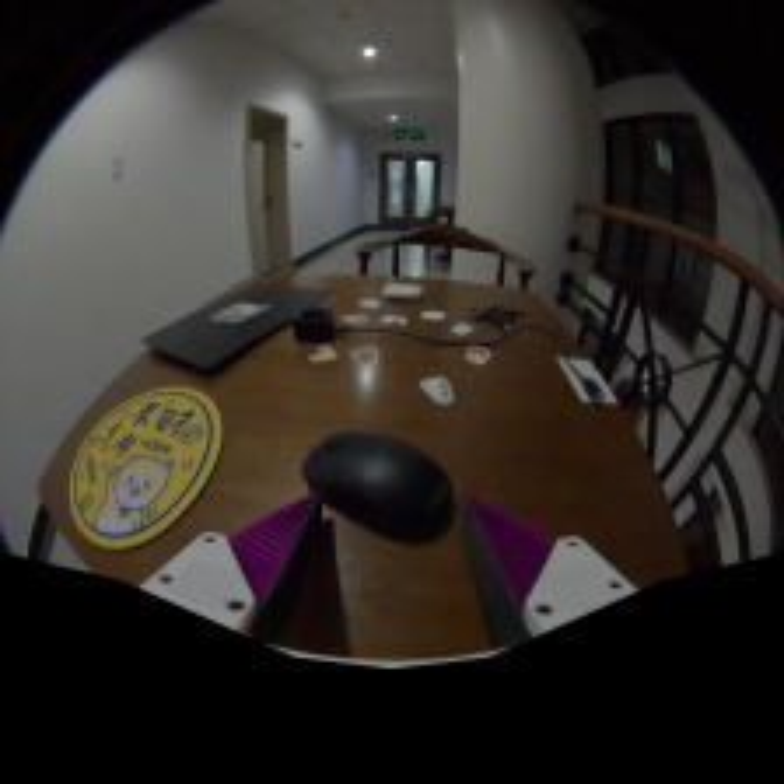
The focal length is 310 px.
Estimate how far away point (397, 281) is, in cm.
63.1
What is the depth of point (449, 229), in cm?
114.4
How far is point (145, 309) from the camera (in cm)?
145.4
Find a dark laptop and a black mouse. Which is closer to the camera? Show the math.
Dark laptop: at (197, 341), depth ≈ 38.5 cm
Black mouse: at (386, 484), depth ≈ 18.2 cm
Compare the depths: 18.2 < 38.5
Closer: black mouse
